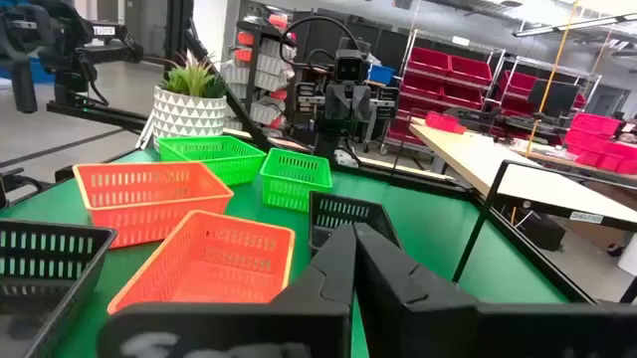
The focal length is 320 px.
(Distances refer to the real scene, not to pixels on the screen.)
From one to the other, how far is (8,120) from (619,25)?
23.312 ft

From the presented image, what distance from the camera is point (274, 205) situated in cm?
50.9

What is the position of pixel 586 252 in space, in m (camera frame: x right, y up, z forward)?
(2.447, -0.641, 2.942)

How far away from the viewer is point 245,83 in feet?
9.43

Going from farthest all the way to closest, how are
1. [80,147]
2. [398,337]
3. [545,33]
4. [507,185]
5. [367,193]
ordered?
[545,33], [80,147], [367,193], [507,185], [398,337]

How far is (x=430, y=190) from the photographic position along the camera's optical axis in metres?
0.76

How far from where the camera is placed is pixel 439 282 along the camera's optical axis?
0.07 metres

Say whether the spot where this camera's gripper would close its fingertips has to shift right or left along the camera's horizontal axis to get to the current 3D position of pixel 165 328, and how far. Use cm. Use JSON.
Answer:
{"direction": "left", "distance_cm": 2.8}

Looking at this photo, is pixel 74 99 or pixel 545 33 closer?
pixel 74 99

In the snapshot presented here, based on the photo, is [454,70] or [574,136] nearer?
[574,136]

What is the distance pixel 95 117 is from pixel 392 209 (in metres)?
0.70

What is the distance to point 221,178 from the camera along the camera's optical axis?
52.2 centimetres

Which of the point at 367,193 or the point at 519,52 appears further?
the point at 519,52

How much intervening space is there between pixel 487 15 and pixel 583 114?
2.42 metres

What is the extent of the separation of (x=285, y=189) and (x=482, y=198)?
50.0 cm

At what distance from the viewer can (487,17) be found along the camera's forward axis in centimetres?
438.4

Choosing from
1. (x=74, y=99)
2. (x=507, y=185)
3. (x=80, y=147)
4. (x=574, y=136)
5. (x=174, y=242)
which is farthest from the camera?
(x=80, y=147)

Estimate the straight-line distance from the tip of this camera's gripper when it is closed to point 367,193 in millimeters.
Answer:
558

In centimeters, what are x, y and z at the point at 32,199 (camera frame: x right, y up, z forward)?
(-34.5, -2.0, 38.3)

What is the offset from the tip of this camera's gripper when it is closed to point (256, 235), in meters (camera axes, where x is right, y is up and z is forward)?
(-0.078, -0.037, 0.230)

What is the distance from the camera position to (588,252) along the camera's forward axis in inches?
116.28

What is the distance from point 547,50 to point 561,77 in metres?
0.45

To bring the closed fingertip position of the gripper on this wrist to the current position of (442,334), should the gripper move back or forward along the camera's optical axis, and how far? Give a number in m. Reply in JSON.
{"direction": "back", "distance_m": 0.064}

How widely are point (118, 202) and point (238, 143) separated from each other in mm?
249

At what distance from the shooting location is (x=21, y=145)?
8.853 feet

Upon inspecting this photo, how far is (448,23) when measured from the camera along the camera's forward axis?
4.43 m

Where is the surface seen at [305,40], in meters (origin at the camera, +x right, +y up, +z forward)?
(-0.173, 1.581, 3.581)
